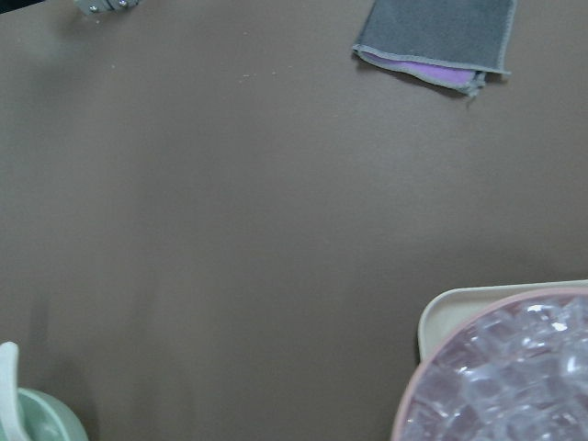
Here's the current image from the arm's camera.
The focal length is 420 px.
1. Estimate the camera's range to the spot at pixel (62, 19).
From where the picture was taken, the spot at pixel (62, 19) is about 0.469 m away.
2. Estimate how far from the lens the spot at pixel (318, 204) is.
Measured from the camera, the spot at pixel (318, 204) is 0.373 m away.
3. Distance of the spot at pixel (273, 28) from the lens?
The spot at pixel (273, 28) is at a depth of 0.426 m.
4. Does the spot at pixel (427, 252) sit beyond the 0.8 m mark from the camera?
no
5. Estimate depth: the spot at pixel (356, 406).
The z-distance from the camera to the spot at pixel (356, 406) is 0.327 m.
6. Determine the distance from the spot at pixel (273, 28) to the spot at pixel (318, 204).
In the real scene, the spot at pixel (273, 28) and the spot at pixel (318, 204) are separated by 0.191 m, point to point.
